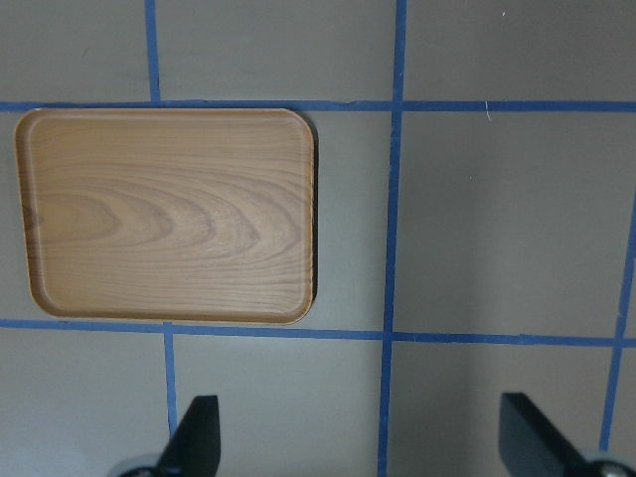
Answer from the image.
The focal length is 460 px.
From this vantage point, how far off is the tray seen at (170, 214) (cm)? Approx. 48.4 cm.
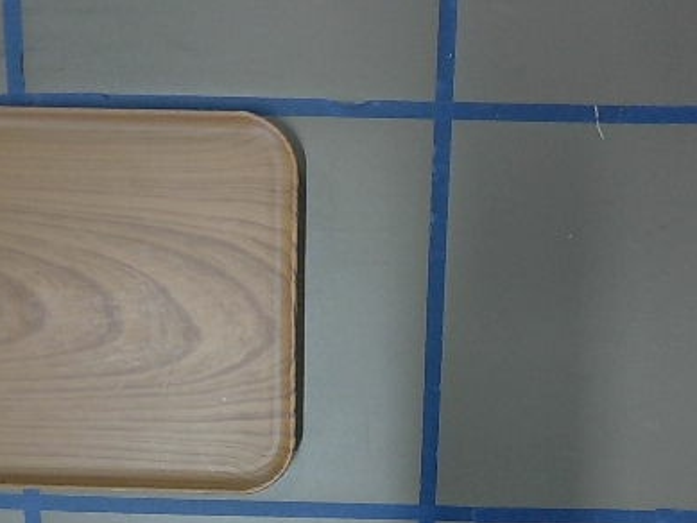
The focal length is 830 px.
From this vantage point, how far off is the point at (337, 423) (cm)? Approx. 49.4 cm.
